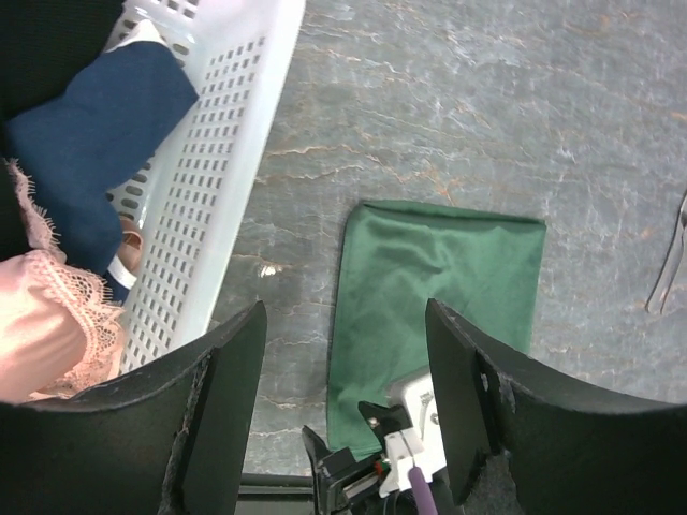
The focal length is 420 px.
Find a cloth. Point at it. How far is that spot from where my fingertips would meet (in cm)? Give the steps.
Where the fingertips would meet: pixel (344, 311), depth ≈ 14.9 cm
Cloth: pixel (84, 142), depth ≈ 23.3 cm
Ahead = object depth - fingertip depth = 23.3 - 14.9 = 8.4 cm
Right of the fingertips ≈ -14.7 cm
Down from the fingertips ≈ -8.4 cm
Straight-line distance = √(ahead² + right² + down²) = √(8.4² + (-14.7)² + (-8.4)²) = 18.9 cm
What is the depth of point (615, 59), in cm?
50.6
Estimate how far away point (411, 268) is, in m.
0.410
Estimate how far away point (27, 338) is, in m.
0.210
